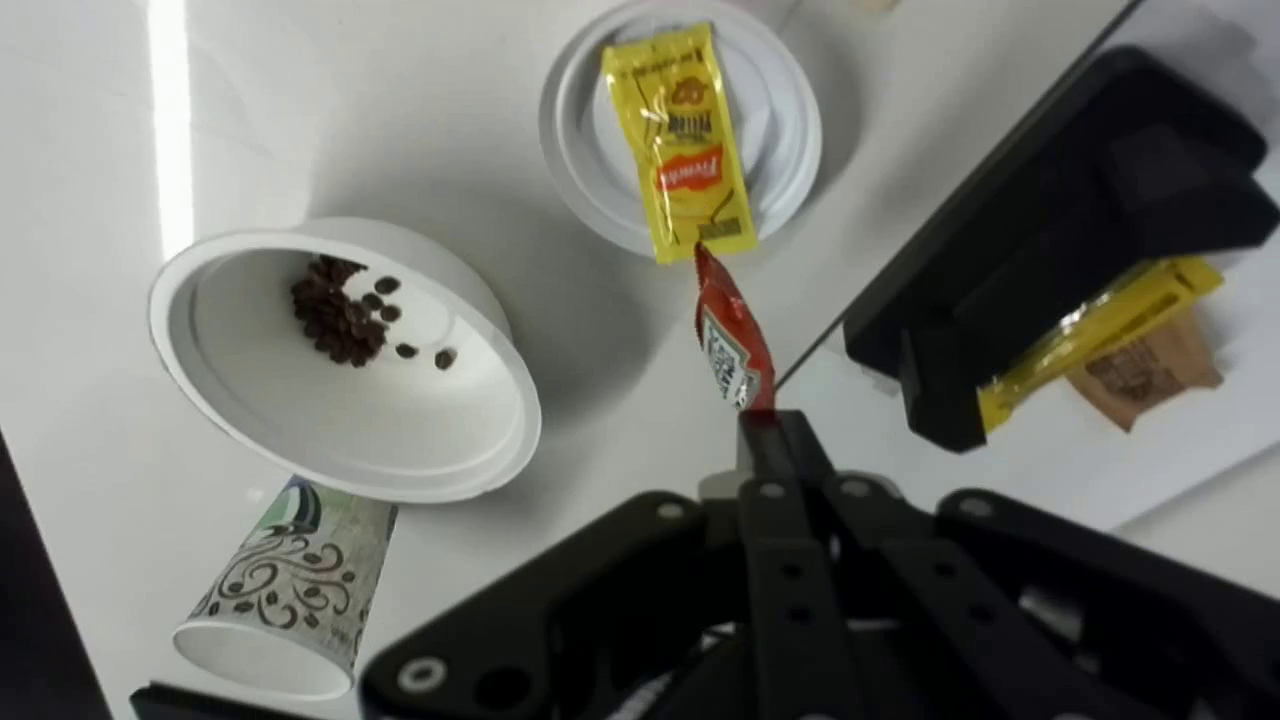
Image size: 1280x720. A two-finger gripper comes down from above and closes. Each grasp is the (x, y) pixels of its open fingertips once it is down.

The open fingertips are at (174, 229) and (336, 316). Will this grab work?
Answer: Yes

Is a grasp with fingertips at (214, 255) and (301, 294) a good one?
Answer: No

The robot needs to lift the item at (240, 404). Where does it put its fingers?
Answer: [[451, 361], [565, 453]]

